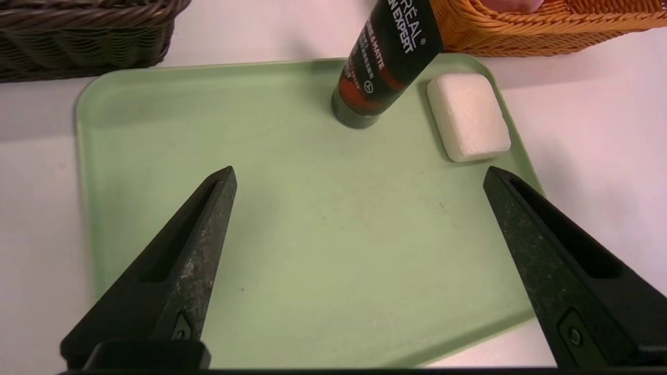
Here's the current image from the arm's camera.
[request] Give me the range from the camera to the point at (x=422, y=221). Report lengths in cm.
[reply] Around 29.5 cm.
[request] Give me the range from the camera to the dark tube at (x=388, y=57). Report lengths in cm.
[reply] Around 22.3 cm.
[request] Give me the range from the camera to the point at (x=639, y=61). Report lengths in cm.
[reply] Around 45.9 cm.
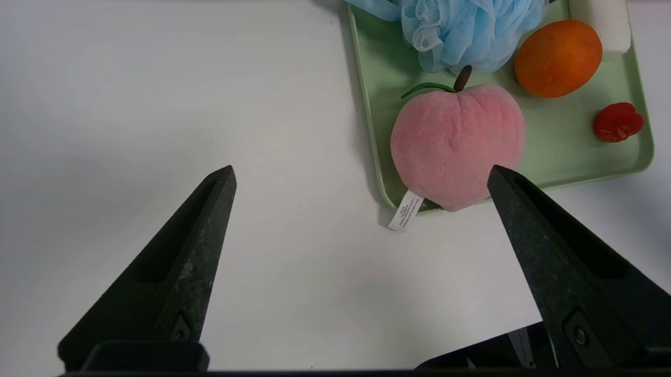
[request] Give me the range from the camera to the peach at (x=455, y=147). Report lengths in cm.
[reply] Around 26.4 cm.
[request] Give me the range from the camera to the point at (x=299, y=114). Report lengths in cm.
[reply] Around 31.9 cm.
[request] Give me the range from the camera to the point at (x=193, y=239). Report lengths in cm.
[reply] Around 8.5 cm.
